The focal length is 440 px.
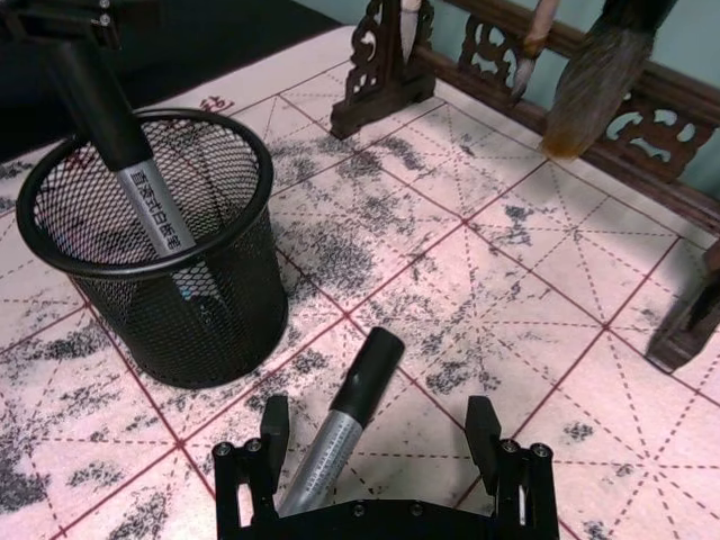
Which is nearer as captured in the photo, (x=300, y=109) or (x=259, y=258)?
(x=259, y=258)

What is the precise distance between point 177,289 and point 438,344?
0.134 m

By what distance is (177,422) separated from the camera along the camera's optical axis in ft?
0.669

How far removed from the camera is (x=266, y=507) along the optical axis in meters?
0.118

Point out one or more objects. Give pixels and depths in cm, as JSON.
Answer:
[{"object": "black cap", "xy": [369, 375], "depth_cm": 20.2}]

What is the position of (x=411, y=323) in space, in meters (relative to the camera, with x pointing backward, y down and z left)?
(-0.239, 0.029, -0.029)

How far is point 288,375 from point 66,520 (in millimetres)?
106

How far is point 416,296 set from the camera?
0.820 feet

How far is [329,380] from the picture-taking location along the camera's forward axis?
0.219 meters

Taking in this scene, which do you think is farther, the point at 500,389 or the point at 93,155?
the point at 500,389

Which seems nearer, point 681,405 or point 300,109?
point 681,405

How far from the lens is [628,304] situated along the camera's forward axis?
250 millimetres

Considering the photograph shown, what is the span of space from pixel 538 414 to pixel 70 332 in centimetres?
24.0

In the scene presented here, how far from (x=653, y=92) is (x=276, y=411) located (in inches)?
8.64

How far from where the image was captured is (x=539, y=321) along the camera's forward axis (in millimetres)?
241

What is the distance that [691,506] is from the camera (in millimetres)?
188

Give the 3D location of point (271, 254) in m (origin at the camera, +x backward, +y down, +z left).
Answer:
(-0.195, -0.007, 0.038)

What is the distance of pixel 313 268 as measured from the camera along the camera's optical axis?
25.9 centimetres
